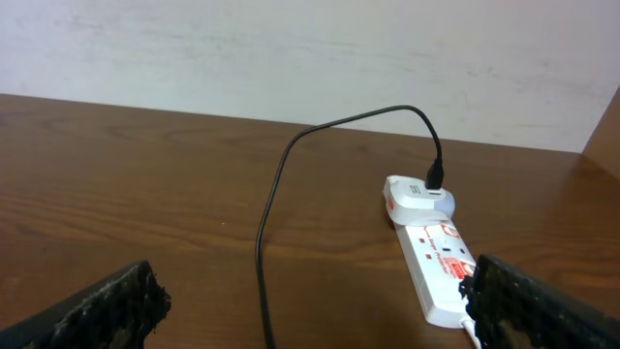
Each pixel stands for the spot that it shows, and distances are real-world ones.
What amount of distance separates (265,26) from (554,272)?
52.8 cm

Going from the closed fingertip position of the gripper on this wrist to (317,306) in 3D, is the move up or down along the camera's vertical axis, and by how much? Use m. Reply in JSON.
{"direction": "down", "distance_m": 0.081}

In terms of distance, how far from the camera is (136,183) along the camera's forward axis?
400 millimetres

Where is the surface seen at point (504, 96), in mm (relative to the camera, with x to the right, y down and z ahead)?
(368, -143, 582)

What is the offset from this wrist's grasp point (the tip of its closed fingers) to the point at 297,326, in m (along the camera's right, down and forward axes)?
(-0.007, 0.090, 0.160)

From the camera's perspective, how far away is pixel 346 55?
55.0cm

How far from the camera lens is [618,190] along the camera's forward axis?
52.4 cm

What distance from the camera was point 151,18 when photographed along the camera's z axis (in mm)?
525

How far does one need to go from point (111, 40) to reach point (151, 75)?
0.08 meters

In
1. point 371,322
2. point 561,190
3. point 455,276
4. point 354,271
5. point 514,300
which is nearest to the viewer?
point 514,300

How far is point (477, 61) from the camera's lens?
1.809 feet

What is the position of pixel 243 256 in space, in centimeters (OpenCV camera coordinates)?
(-6.3, 8.3, 31.3)

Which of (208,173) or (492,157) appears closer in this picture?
(208,173)

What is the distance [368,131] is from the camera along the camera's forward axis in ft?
2.04

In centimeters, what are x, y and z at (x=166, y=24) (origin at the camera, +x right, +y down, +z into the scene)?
(-24.0, -25.2, 53.0)

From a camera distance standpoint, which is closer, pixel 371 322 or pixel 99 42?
pixel 371 322

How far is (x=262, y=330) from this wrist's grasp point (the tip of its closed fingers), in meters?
0.18

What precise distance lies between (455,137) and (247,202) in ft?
1.48

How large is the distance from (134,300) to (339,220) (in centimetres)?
30.5

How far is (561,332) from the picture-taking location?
0.199ft

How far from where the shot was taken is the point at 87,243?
1.009 feet

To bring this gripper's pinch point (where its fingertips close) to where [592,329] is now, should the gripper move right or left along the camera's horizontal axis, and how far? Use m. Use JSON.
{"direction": "right", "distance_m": 0.052}

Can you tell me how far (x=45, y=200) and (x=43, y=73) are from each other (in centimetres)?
35.8

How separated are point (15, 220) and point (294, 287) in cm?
30.2

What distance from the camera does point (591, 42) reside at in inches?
20.92

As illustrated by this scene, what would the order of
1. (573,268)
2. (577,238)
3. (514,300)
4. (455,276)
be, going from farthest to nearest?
(577,238) → (573,268) → (455,276) → (514,300)
